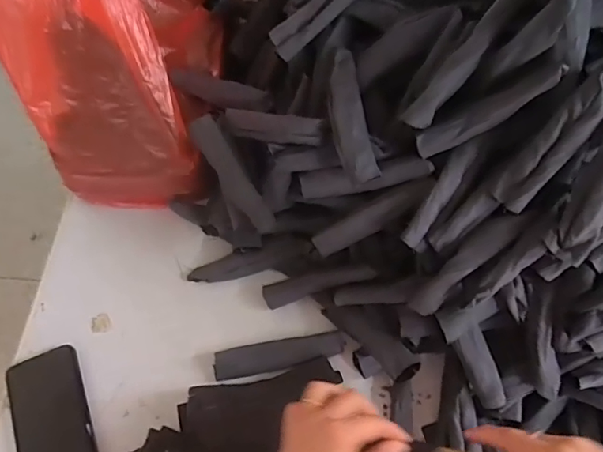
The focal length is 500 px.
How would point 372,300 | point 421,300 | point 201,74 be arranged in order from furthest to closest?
point 201,74, point 372,300, point 421,300

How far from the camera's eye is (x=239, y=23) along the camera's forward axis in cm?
66.8

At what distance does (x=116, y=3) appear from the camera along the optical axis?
1.632 ft

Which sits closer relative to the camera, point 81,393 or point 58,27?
point 58,27

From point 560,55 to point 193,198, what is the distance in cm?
46.7

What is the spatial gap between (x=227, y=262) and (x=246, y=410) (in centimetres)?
18.3

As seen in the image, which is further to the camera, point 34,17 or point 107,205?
point 107,205

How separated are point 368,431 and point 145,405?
30.8cm

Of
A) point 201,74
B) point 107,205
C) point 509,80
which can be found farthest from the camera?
point 107,205

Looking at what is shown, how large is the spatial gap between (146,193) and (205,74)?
0.17 meters

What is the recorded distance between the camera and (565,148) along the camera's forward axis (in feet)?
1.40

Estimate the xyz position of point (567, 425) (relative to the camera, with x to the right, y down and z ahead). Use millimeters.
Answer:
(281, 211, 514)

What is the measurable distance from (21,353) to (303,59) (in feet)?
1.57

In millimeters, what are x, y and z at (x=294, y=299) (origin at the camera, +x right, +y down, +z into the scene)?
(-8, 91, 626)

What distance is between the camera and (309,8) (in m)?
0.53

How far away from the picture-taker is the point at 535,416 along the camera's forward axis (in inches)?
20.33

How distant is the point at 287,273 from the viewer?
2.114ft

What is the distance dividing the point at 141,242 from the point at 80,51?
24.2cm

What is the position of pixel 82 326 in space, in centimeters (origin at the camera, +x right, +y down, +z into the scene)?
(-26.7, 12.3, 63.6)

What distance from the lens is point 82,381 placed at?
610 millimetres

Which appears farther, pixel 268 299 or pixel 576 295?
pixel 268 299

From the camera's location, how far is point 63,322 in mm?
641

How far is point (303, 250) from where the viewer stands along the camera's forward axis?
0.63 m
